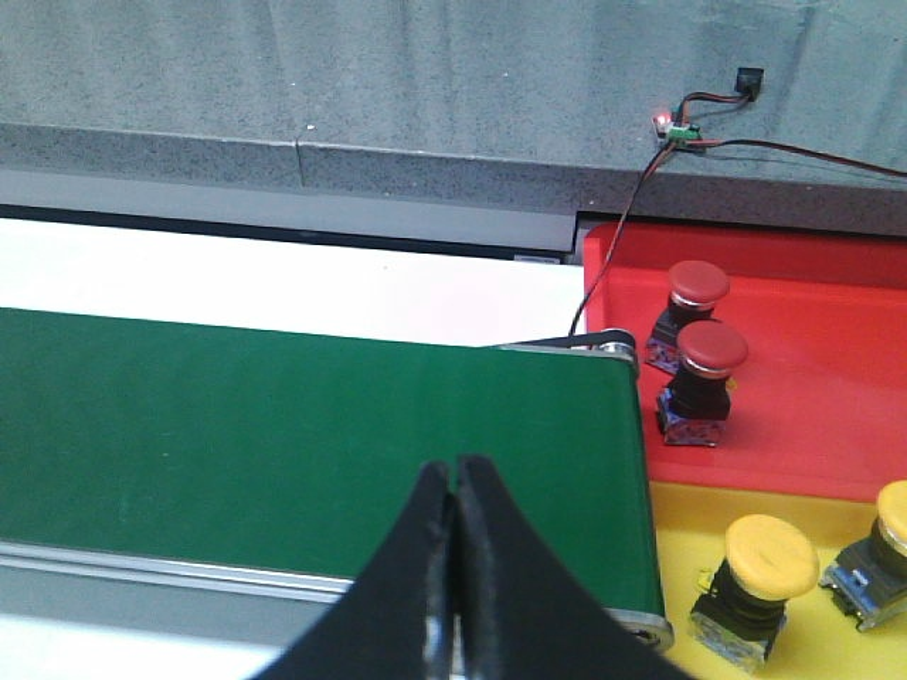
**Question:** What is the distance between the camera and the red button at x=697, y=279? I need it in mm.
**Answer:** Roughly 441 mm.

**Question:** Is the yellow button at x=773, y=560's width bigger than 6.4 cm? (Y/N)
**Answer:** N

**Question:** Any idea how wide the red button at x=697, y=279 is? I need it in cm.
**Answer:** Probably around 3.6 cm.

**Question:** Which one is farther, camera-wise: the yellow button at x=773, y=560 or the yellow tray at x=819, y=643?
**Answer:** The yellow tray sits farther back.

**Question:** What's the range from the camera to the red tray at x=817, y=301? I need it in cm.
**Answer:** That's 54.5 cm.

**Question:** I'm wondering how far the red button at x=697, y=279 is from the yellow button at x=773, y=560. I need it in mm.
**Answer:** That's roughly 194 mm.

